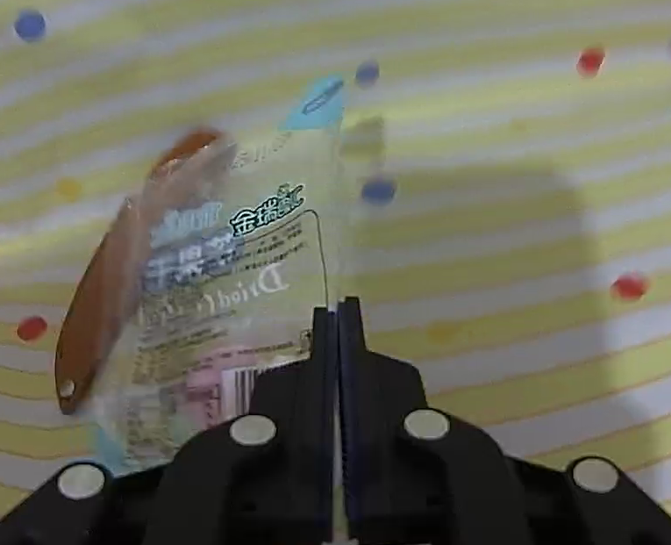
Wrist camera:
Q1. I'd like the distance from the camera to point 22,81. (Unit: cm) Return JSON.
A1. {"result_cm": 22.3}

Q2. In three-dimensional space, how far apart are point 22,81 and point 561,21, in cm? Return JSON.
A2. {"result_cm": 27.5}

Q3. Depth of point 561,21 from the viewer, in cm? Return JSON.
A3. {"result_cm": 23.5}

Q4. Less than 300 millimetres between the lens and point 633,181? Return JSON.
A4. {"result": true}

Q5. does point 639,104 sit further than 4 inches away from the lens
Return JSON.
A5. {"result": true}

